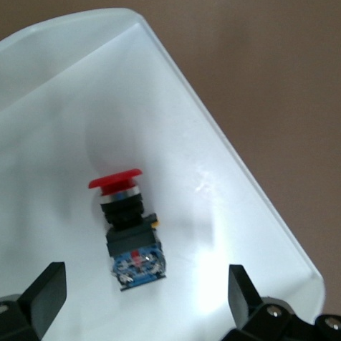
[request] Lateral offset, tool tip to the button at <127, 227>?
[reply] left 1.8 centimetres
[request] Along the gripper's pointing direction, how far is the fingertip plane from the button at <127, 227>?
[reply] 4.0 centimetres
